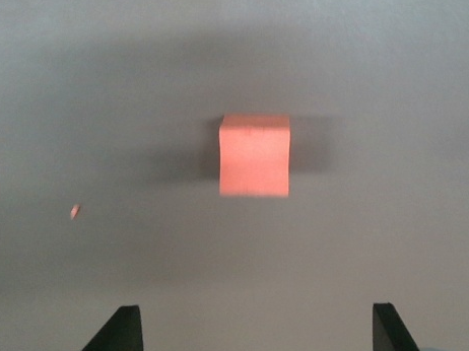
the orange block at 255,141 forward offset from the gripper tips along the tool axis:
0.18 meters
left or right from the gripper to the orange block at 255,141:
left
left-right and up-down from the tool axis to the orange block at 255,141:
0.01 meters left, then 0.06 meters up
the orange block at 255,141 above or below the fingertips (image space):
above
